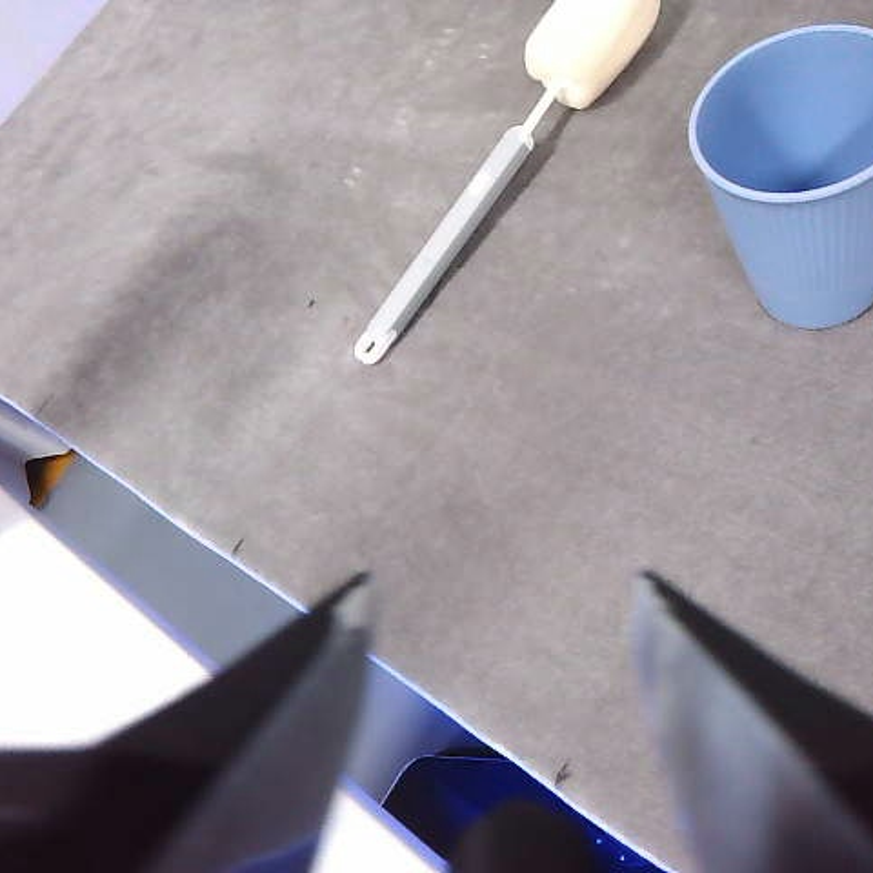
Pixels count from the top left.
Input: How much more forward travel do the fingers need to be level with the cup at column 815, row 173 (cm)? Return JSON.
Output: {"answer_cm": 27.1}
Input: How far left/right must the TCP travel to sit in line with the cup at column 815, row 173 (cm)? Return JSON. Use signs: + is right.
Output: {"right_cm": 13.9}
